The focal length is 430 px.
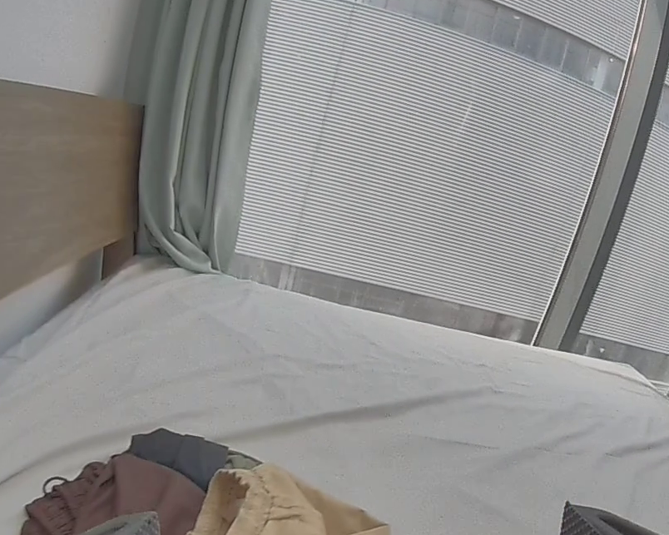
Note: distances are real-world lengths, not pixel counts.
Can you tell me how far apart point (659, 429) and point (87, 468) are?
56.50 inches

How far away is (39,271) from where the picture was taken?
2.681ft

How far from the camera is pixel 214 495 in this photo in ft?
1.597

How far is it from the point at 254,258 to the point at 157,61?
717 millimetres

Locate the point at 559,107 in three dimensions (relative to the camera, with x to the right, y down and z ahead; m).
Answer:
(0.831, -0.608, 1.450)

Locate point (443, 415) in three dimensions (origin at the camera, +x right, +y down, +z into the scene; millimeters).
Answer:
(238, 321, 888)

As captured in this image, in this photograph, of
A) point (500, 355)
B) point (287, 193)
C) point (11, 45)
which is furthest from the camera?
point (287, 193)

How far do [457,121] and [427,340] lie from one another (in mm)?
771

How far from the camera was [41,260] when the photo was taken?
0.824 m

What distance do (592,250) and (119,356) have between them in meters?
1.571

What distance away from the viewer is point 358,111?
4.669 feet

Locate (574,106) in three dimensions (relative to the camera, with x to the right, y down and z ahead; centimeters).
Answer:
(89.6, -62.3, 144.9)

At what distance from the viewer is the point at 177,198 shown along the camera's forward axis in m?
1.262

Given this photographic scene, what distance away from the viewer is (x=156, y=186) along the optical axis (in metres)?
1.211

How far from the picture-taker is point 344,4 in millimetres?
1329

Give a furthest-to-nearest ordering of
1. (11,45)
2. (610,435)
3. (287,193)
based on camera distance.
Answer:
1. (287,193)
2. (610,435)
3. (11,45)

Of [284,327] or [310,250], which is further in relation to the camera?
[310,250]

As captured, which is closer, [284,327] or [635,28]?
[284,327]

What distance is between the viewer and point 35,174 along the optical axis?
75.8 centimetres

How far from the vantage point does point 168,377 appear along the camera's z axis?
774mm

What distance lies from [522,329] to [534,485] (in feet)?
3.462

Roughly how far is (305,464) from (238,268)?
98.0 centimetres
